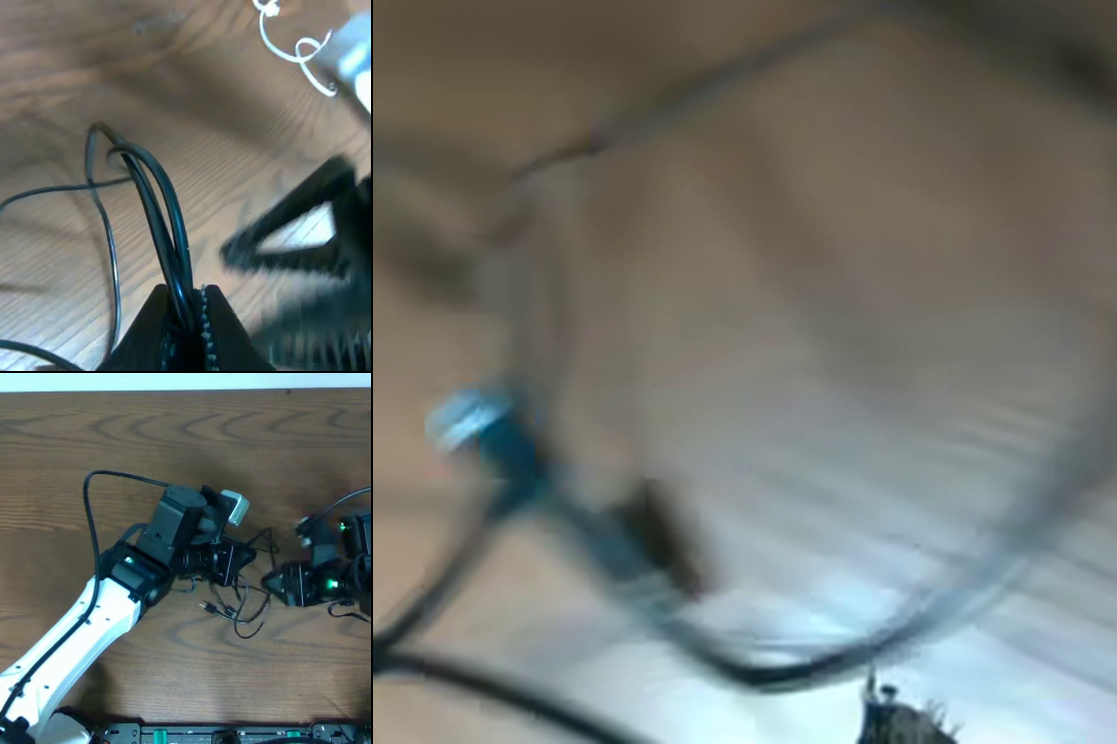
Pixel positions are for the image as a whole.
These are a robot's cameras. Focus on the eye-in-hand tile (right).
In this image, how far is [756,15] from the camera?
24.7 centimetres

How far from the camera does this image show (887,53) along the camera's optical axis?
0.235m

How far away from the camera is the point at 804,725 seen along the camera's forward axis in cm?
23.8

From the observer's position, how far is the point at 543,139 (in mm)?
269

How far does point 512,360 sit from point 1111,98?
0.460 feet

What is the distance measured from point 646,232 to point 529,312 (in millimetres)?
36

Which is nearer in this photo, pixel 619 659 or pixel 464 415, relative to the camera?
pixel 619 659

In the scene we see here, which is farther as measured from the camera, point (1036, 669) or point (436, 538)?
point (436, 538)

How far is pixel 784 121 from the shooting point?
24.3cm

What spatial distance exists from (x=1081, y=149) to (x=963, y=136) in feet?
0.069

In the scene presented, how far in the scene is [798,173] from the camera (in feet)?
0.794

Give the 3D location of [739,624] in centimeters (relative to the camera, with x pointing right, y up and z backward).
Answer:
(-0.2, -5.5, -24.5)

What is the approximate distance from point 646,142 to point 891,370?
0.077m

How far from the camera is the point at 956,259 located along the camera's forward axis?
0.749 ft

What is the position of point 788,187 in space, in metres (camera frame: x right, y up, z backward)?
(0.008, 0.038, -0.243)

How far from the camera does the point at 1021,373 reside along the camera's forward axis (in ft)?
0.732

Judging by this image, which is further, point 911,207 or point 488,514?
point 488,514
